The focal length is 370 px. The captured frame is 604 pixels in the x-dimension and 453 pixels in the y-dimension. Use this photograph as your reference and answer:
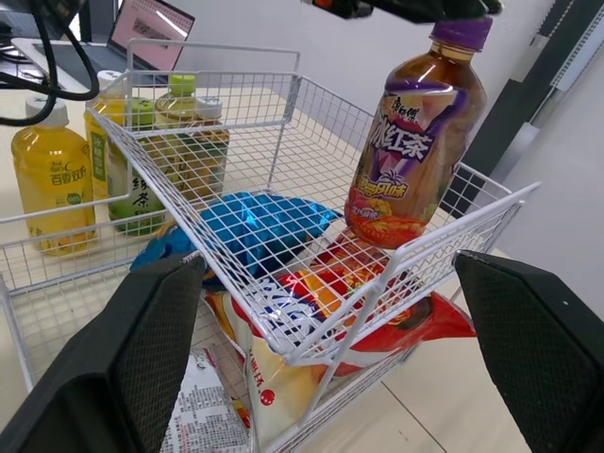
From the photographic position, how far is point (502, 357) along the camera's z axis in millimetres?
81

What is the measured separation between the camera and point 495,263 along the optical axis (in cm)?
8.5

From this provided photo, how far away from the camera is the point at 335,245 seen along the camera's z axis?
32.4 cm

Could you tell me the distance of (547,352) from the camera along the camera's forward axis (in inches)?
2.62

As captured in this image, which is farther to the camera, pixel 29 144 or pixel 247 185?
pixel 247 185

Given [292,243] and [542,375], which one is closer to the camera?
[542,375]

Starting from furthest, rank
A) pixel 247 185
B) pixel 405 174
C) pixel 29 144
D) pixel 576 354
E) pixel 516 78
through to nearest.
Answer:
pixel 516 78 > pixel 247 185 > pixel 29 144 > pixel 405 174 > pixel 576 354

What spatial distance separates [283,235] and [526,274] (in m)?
0.27

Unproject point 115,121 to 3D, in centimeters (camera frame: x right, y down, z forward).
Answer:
(-16.3, -9.1, 31.8)

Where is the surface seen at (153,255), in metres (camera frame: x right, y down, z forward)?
(-0.136, 0.026, 0.333)

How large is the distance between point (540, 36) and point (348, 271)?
60.0 cm

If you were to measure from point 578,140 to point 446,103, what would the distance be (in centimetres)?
58.0

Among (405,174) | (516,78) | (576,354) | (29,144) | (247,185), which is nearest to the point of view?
(576,354)

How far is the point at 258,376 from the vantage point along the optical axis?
0.851 ft

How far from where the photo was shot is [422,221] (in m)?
0.26

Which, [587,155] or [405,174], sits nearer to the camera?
[405,174]

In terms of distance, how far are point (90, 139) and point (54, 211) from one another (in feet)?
0.39

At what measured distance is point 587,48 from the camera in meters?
0.59

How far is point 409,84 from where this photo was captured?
20.6 centimetres

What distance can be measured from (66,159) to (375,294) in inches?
11.85

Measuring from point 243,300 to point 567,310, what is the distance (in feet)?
0.40

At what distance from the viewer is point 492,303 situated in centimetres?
8.5

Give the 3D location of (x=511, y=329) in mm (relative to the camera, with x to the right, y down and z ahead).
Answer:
(44, 22, 77)
